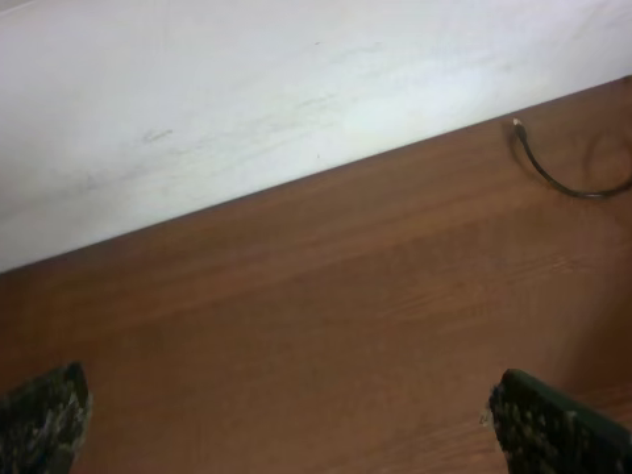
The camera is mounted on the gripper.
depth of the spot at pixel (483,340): 20.5 in
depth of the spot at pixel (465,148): 25.3 in
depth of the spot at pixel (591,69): 24.4 in
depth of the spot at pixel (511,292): 21.3 in
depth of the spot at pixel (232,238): 25.0 in
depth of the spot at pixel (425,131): 25.3 in
